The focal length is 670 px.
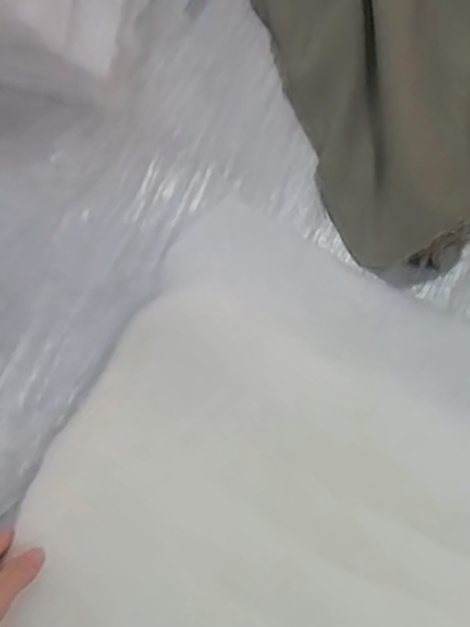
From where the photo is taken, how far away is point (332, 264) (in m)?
0.73

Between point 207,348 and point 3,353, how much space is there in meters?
0.23

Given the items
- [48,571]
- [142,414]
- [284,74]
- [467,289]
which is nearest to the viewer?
[48,571]

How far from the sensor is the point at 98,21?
75.3cm

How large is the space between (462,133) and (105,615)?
58.8 centimetres

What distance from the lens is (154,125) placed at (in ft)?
2.62

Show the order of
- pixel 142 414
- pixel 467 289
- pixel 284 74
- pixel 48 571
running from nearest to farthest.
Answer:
pixel 48 571
pixel 142 414
pixel 467 289
pixel 284 74

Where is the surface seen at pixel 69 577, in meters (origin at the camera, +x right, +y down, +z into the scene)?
(-0.145, 0.235, 0.581)

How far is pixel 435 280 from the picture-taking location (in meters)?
0.72

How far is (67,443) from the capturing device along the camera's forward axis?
25.44 inches

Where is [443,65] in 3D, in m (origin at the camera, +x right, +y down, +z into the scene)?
(0.230, -0.267, 0.748)

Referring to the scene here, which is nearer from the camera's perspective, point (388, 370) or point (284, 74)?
point (388, 370)

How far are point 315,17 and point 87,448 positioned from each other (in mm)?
552

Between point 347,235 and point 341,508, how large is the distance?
0.30 meters

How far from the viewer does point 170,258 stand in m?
0.72

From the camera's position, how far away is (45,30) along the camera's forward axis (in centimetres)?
70.3

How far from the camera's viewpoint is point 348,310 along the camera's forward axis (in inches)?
27.33

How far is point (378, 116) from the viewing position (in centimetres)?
75.3

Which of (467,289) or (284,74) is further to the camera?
(284,74)

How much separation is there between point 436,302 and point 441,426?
14.7cm

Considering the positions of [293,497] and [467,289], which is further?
[467,289]

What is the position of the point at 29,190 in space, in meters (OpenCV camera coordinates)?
(-0.219, -0.128, 0.779)

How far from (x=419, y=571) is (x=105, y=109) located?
1.944 feet
